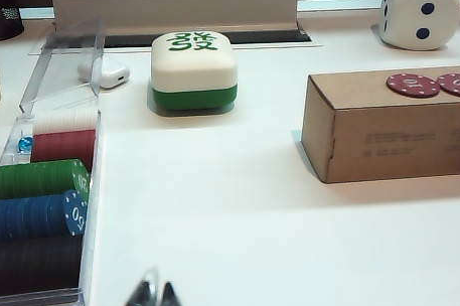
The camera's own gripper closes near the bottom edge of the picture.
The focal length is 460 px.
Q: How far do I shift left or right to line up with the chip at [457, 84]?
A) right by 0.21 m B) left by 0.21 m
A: A
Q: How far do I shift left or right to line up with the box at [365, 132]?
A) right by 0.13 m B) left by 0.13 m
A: A
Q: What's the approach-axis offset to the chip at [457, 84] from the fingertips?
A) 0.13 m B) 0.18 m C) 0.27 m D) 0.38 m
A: C
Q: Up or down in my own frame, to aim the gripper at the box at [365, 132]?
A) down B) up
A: A
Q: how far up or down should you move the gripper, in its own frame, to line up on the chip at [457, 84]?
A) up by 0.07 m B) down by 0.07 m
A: B
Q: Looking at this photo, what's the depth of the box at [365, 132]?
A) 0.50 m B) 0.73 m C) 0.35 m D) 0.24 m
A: C
